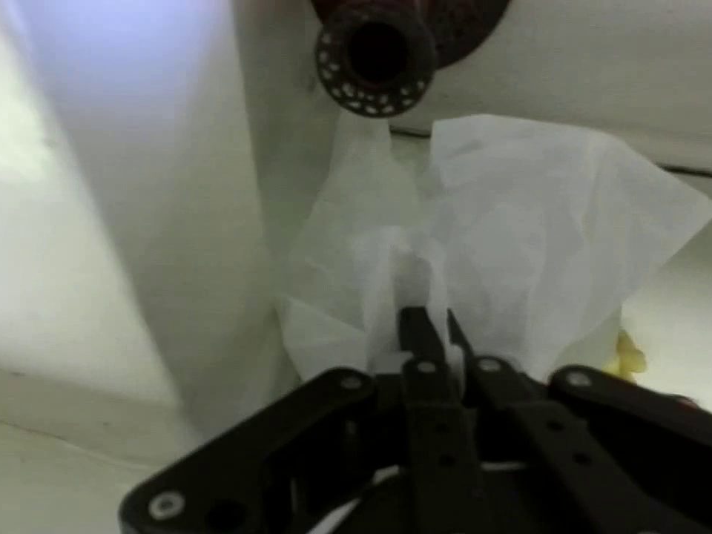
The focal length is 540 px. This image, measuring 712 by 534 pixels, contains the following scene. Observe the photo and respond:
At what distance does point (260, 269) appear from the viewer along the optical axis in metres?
0.172

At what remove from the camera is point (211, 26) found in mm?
117

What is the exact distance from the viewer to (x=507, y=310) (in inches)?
6.42

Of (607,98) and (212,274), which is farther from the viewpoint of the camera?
(607,98)

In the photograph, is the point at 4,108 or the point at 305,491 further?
the point at 305,491

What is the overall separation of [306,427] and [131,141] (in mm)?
61

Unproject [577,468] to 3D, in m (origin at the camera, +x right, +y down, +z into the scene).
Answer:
(0.035, 0.032, 0.088)

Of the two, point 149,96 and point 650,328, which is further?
point 650,328

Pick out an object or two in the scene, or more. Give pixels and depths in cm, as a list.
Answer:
- white paper towel [522, 222]: 17.0 cm

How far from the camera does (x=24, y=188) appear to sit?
0.085m

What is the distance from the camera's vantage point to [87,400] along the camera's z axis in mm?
137

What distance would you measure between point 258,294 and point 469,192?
0.074 m

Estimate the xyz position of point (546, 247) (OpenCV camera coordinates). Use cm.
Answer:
(5.8, -0.6, 16.9)

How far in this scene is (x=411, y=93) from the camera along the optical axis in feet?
0.627

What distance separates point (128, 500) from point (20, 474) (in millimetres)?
94

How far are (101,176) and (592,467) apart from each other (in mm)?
92

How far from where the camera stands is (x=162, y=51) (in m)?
0.100

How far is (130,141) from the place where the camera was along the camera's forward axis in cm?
9.3
